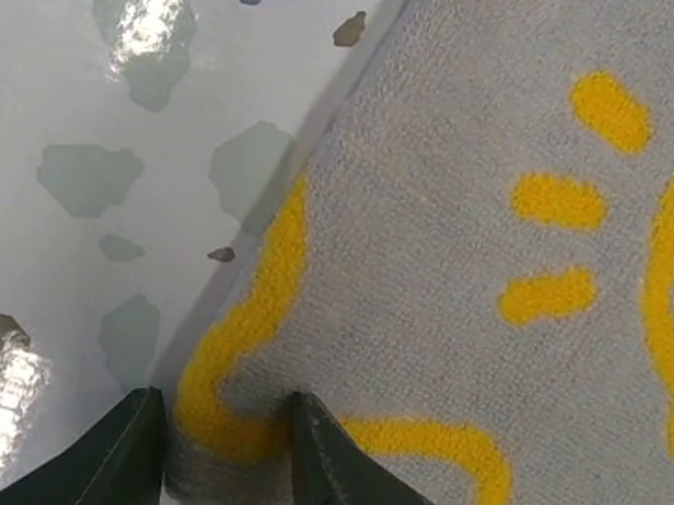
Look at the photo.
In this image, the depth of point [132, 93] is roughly 136 mm.
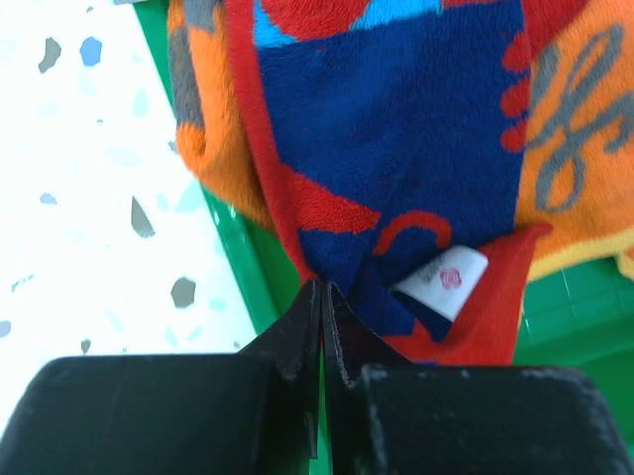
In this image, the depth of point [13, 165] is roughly 209 mm.
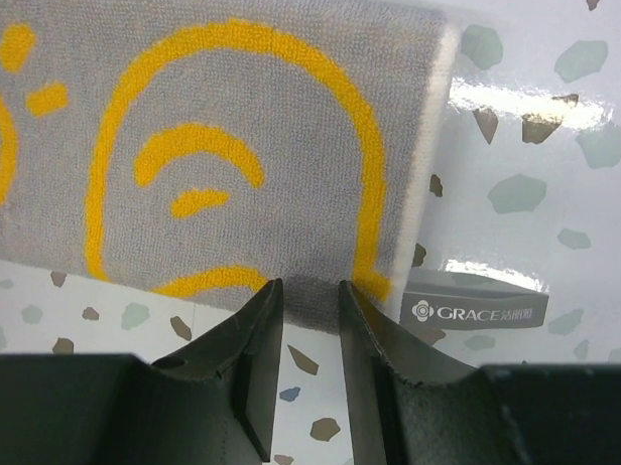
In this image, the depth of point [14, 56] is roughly 160 mm.
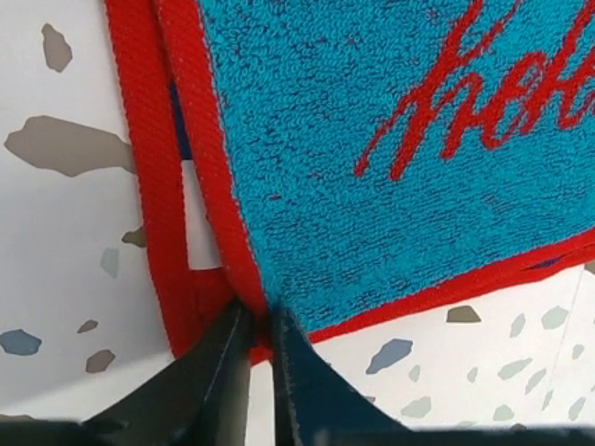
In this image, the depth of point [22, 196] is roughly 113 mm.
